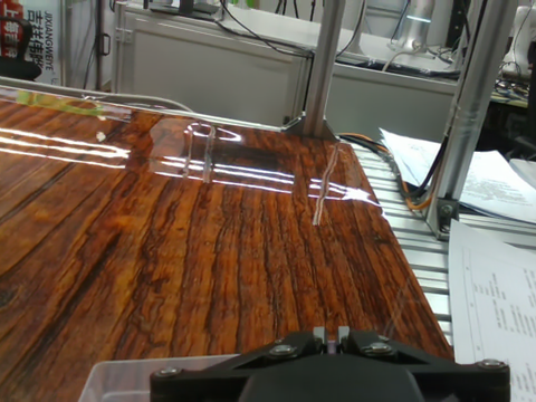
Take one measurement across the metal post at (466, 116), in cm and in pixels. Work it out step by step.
Real size ~ 3.7 cm
Edge pixels: (450, 112), (483, 121)
Apparent size = sqrt((483 - 450)**2 + (121 - 112)**2) = 34 px
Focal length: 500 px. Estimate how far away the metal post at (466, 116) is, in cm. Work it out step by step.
Distance from the camera = focal length * real size / apparent size = 500 * 3.7 / 34 = 54.4 cm
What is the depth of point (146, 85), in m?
2.085
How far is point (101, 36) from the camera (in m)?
2.897
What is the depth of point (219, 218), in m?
0.495
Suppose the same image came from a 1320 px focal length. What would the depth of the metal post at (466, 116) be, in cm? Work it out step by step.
Distance from the camera = focal length * real size / apparent size = 1320 * 3.7 / 34 = 143.6 cm
